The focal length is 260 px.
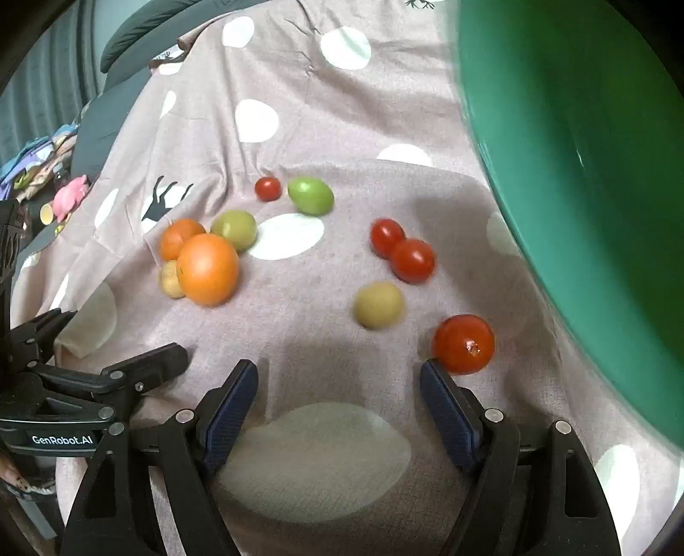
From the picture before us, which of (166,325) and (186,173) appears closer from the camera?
(166,325)

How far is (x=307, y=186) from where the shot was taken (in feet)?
0.698

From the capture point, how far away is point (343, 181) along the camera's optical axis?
254 mm

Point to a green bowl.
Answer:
[576, 170]

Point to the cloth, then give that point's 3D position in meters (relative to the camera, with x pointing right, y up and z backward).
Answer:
(321,107), at (-0.025, 0.240, -0.278)

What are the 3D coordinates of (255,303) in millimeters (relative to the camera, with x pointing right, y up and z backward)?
(-55, -7, -163)

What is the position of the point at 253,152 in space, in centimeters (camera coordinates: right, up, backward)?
(-10.3, 16.5, -26.5)

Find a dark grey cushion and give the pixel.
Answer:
(134, 35)

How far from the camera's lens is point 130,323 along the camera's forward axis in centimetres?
14.5

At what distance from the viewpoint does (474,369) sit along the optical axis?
10.3 centimetres

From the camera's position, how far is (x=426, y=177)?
0.232 metres

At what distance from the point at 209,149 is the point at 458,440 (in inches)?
14.00

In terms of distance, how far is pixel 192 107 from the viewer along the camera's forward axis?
0.257 meters

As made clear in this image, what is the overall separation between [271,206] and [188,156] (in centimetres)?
14.7

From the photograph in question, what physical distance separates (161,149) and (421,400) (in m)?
0.383

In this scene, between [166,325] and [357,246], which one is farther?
[357,246]

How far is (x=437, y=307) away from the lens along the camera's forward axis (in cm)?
14.8

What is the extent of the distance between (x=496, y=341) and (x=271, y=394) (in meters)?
0.112

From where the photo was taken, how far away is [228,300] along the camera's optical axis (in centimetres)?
16.7

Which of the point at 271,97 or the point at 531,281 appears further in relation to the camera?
the point at 271,97

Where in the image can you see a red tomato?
[463,343]
